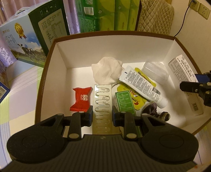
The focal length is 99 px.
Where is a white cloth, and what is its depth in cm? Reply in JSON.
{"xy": [107, 71], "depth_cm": 24.9}
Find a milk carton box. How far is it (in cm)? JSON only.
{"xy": [33, 34], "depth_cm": 17.1}
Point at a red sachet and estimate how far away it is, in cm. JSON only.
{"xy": [81, 99], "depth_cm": 22.8}
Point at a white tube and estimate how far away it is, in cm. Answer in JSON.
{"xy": [142, 84], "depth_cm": 22.7}
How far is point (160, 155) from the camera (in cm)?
3.7
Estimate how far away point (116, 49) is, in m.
0.254
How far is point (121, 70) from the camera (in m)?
0.237
